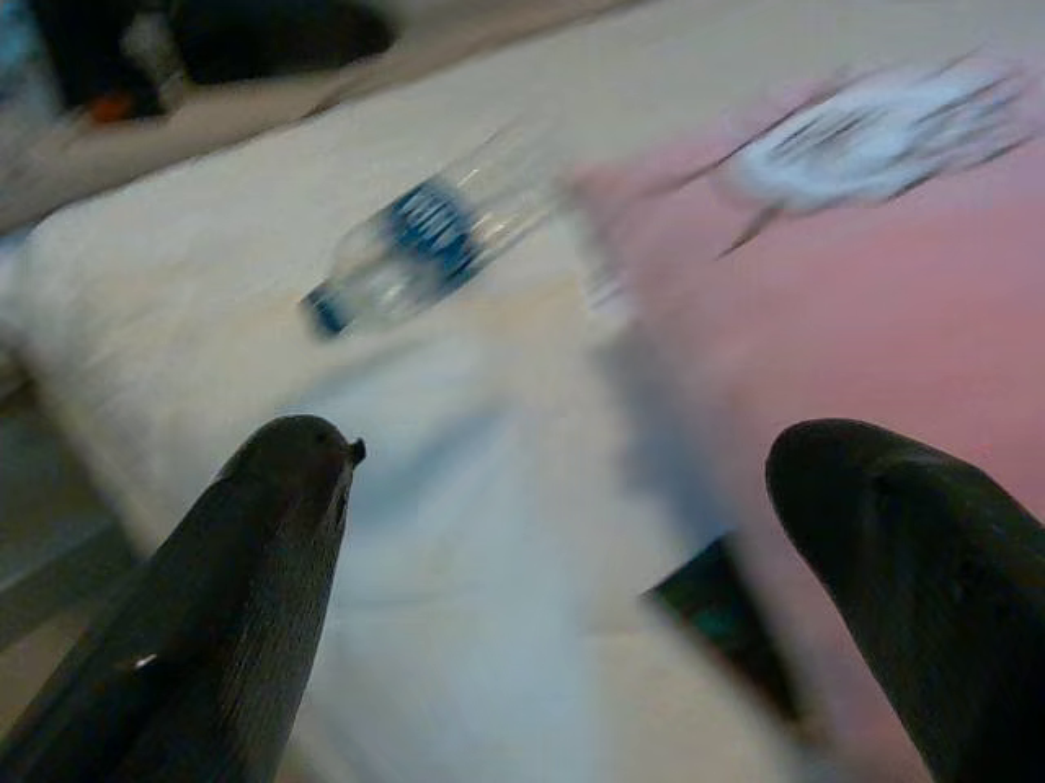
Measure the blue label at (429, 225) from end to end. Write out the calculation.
Real size: about 5.9 cm
Opposite edges: (407, 194), (463, 273)
Apparent size = sqrt((463 - 407)^2 + (273 - 194)^2) = 97 px
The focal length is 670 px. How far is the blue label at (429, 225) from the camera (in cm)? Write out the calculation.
Distance from the camera = focal length * real size / apparent size = 670 * 5.9 / 97 = 40.8 cm
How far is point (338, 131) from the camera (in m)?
0.780
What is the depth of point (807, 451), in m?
0.094
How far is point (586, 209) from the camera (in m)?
0.259
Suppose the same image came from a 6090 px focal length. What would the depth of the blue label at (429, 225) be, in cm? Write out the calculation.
Distance from the camera = focal length * real size / apparent size = 6090 * 5.9 / 97 = 370.4 cm
